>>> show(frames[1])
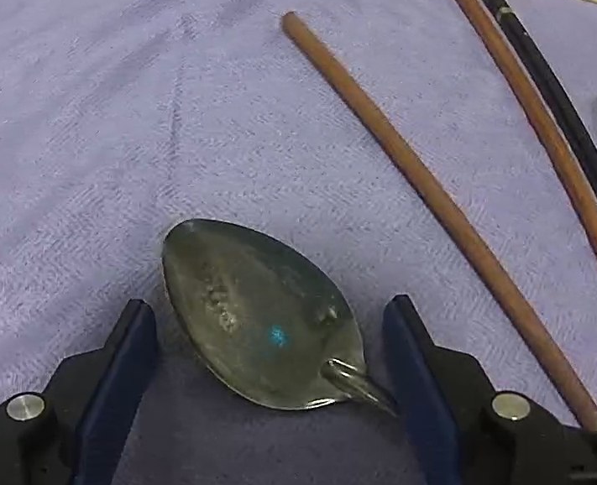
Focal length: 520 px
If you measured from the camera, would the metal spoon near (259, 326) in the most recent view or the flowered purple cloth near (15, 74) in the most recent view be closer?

the metal spoon

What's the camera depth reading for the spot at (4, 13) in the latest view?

roughly 186 mm

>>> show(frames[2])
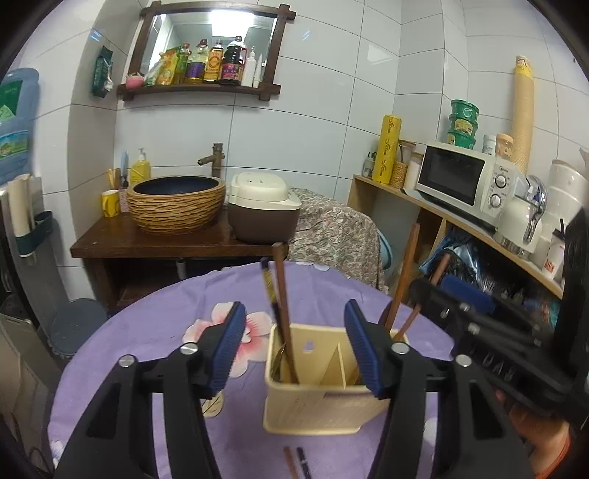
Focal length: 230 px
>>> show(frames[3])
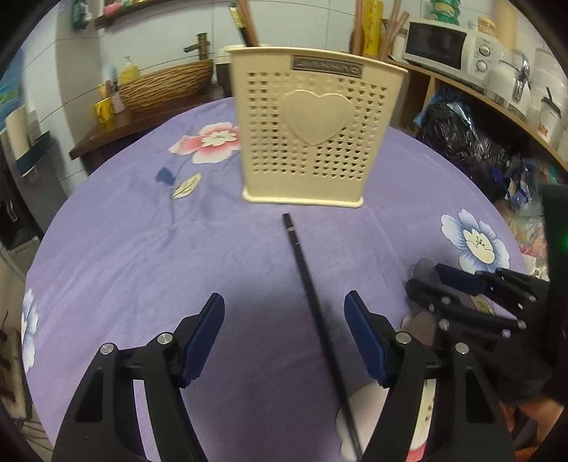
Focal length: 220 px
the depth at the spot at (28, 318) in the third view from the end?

roughly 123 mm

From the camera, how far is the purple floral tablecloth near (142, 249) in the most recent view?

roughly 178 mm

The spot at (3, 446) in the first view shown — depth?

roughly 63 mm

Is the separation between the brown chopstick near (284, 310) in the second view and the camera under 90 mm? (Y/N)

N

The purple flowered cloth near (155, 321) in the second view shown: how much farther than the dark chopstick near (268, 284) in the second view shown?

roughly 144 mm

